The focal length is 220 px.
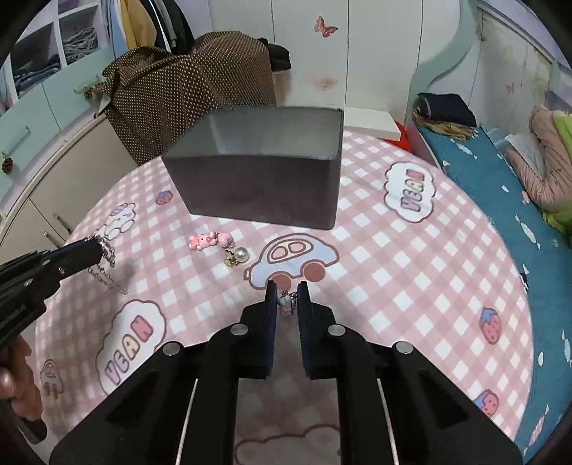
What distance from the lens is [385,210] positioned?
0.185 metres

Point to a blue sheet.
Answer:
[518, 200]

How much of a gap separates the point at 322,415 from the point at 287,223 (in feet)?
0.473

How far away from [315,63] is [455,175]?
35.66 inches

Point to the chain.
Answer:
(107,272)

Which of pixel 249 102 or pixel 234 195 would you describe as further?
pixel 249 102

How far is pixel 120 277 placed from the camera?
164 millimetres

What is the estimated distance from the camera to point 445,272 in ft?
0.459

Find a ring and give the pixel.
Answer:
[286, 304]

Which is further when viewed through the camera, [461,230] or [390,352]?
[461,230]

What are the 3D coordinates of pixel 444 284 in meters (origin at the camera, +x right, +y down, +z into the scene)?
(0.122, 0.040, 0.134)

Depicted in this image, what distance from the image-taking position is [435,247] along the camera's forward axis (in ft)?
0.508

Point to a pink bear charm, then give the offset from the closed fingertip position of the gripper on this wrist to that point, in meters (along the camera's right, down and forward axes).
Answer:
[206, 240], offset (-0.067, -0.030, 0.046)

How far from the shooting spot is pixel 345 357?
63 mm

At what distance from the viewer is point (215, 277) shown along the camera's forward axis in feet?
0.523

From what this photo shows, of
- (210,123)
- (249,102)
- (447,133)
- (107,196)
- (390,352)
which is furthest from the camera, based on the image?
(447,133)

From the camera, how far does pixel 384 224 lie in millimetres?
176

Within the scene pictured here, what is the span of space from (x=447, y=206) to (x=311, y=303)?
18.2cm

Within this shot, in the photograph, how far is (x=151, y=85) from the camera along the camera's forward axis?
473 mm

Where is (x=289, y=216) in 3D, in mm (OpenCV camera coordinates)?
(3, -13, 174)

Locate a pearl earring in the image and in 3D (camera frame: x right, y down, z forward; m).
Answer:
[238, 257], at (-0.035, 0.018, 0.162)

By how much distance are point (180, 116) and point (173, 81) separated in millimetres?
116
